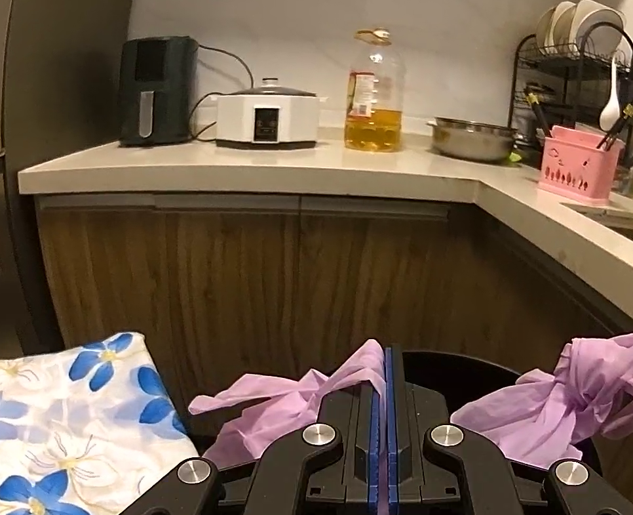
Looking at the spot at pixel (436, 10) and the spot at pixel (104, 405), the one further back is the spot at pixel (436, 10).
Along the camera's viewing axis, the spot at pixel (329, 250) is 30.3 inches out.
In camera coordinates, the spot at pixel (107, 233) has a depth of 29.4 inches.
The spot at pixel (130, 499) lies at a distance from the spot at pixel (436, 10) of about 54.1 inches.
